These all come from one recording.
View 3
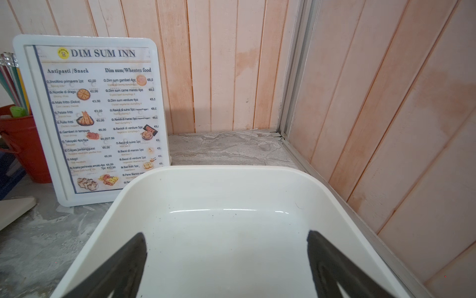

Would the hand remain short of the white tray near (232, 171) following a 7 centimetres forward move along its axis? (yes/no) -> Yes.
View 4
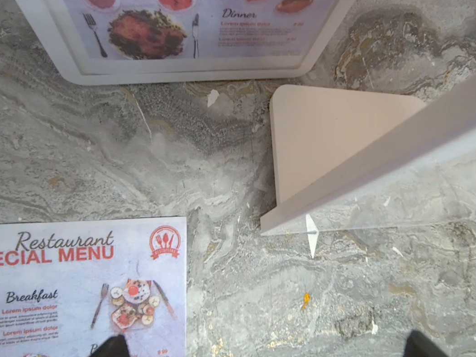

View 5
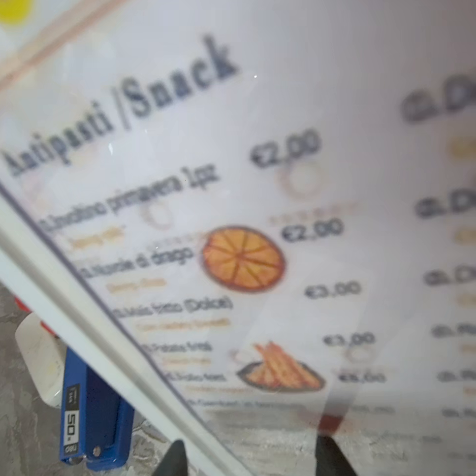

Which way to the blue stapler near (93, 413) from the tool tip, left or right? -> Left.
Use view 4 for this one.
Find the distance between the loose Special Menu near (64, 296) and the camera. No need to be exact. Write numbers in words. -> Nineteen centimetres.
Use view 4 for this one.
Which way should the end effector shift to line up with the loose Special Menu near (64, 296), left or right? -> Left.
